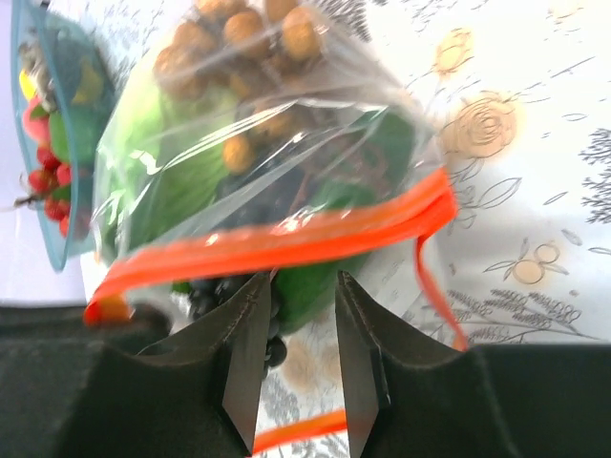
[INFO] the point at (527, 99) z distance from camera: 0.15 metres
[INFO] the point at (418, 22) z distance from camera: 0.18 metres
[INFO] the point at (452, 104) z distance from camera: 0.18 metres
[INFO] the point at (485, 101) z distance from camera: 0.17 metres
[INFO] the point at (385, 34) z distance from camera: 0.20 metres
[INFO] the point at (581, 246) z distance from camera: 0.15 metres
